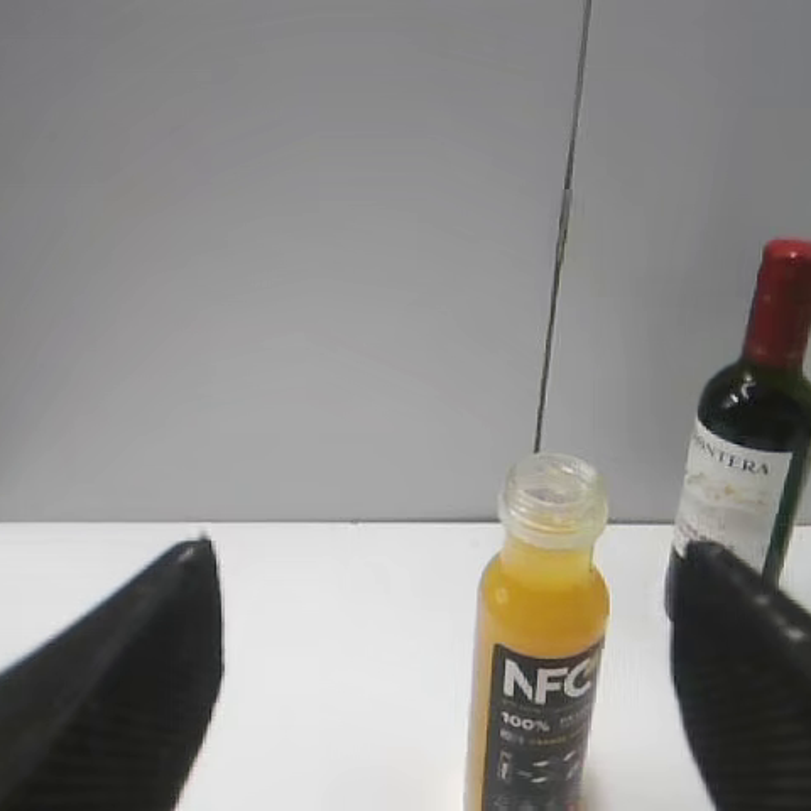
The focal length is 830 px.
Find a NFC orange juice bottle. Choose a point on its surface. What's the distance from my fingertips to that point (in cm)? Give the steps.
Where the fingertips would meet: pixel (447, 605), depth ≈ 12.0 cm
NFC orange juice bottle: pixel (541, 612), depth ≈ 29.2 cm
Forward = object depth - fingertip depth = 29.2 - 12.0 = 17.2 cm
Right of the fingertips ≈ 3.6 cm
Down from the fingertips ≈ 4.9 cm
Straight-line distance = sqrt(forward^2 + right^2 + down^2) = sqrt(17.2^2 + 3.6^2 + 4.9^2) = 18.2 cm
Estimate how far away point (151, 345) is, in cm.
51.7
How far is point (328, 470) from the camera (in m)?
0.560
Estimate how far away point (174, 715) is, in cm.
10.2
